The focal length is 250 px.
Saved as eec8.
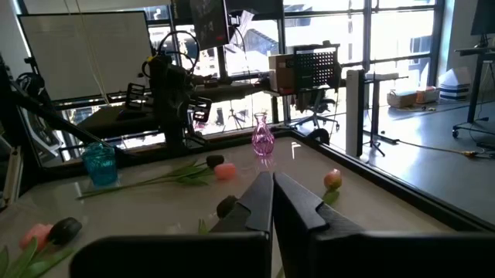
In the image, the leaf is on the left.
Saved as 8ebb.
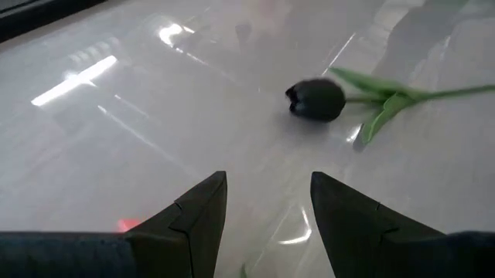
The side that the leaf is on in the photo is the right.
